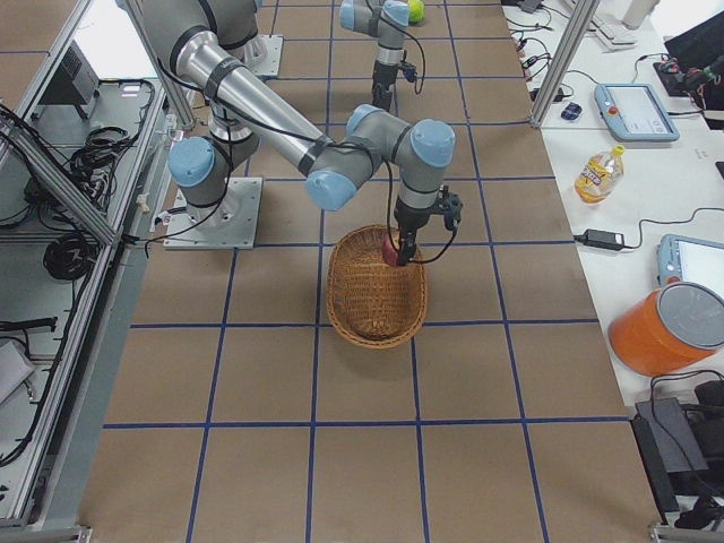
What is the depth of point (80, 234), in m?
1.928
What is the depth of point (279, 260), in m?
1.155
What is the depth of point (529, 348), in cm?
102.6
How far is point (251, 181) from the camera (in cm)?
127.9
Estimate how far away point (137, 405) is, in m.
0.962
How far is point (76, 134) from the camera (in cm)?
230.0
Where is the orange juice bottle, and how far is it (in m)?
(602, 172), 1.250 m
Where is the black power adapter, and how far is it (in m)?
(595, 238), 1.258 m
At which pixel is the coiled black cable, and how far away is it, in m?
(69, 256), 2.007 m
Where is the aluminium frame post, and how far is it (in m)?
(574, 33), 1.134 m
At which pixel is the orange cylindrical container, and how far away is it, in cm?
(680, 324), 91.6 cm
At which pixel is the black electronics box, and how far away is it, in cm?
(681, 445), 90.2 cm
